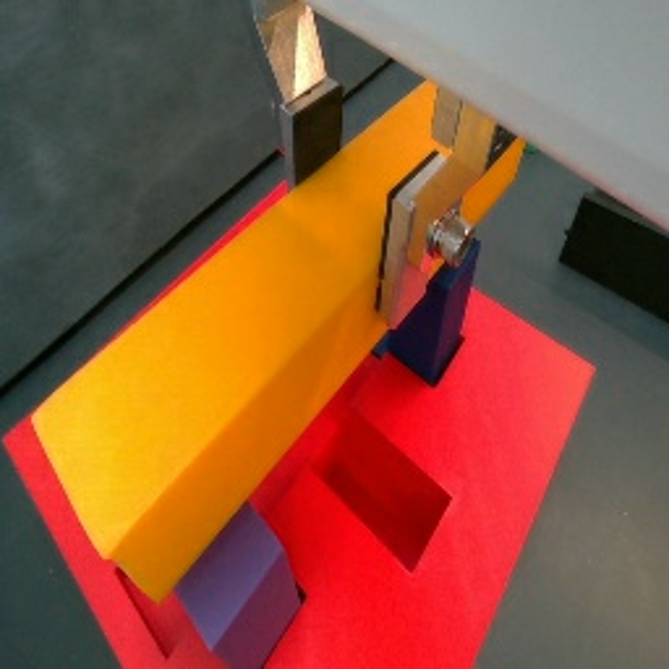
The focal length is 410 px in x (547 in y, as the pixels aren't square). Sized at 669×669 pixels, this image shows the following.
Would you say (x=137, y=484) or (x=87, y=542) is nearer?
(x=137, y=484)

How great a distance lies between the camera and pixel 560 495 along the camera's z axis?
242mm

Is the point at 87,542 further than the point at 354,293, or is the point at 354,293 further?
the point at 87,542

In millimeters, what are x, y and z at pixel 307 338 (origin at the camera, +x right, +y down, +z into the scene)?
(-5, 0, 109)

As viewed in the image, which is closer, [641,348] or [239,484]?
[239,484]

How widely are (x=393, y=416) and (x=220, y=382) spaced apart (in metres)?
0.13

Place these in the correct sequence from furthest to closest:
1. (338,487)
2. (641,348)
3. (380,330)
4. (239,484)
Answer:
(641,348), (338,487), (380,330), (239,484)

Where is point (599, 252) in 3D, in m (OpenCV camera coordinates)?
(0.208, -0.049, 0.309)

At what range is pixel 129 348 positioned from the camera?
0.11m

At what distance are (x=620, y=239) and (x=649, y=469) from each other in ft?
0.41

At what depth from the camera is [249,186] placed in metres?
0.41

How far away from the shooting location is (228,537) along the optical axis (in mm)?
132

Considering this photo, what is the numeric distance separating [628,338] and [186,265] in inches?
13.89

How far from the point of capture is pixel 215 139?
15.34 inches

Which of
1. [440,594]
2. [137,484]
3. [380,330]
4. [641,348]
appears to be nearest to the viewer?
[137,484]

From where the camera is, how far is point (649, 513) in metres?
0.23

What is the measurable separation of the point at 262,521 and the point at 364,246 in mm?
74

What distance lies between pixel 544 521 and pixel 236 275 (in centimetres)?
21.4

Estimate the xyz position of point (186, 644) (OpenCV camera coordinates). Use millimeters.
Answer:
(-57, 95, 167)

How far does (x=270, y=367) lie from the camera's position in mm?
104

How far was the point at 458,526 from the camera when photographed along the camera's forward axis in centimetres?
18.5

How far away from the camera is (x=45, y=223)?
0.32 metres

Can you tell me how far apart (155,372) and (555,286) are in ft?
1.04
